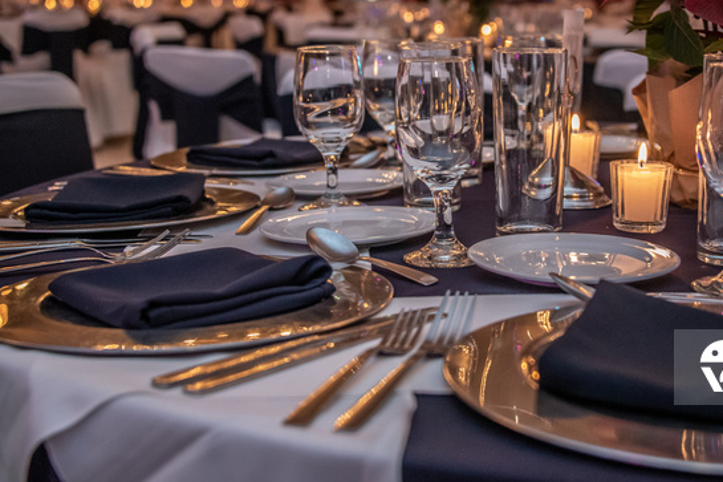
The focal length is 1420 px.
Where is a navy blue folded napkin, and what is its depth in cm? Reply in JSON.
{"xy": [645, 360], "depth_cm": 101.4}
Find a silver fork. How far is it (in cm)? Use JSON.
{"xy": [349, 369], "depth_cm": 104.8}
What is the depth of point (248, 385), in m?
1.04
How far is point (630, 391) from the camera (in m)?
0.98
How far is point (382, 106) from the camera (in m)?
1.85
